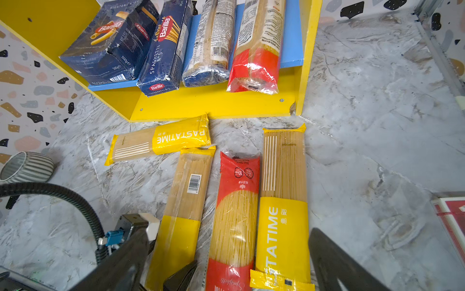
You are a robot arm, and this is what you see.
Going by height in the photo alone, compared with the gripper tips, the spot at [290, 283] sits lower.
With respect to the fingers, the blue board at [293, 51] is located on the right.
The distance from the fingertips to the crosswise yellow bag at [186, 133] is 33 centimeters.
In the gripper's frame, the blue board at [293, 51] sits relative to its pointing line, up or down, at 9 centimeters up.
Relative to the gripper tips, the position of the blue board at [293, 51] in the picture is higher.
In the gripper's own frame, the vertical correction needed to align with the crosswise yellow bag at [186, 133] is 7 centimeters down.
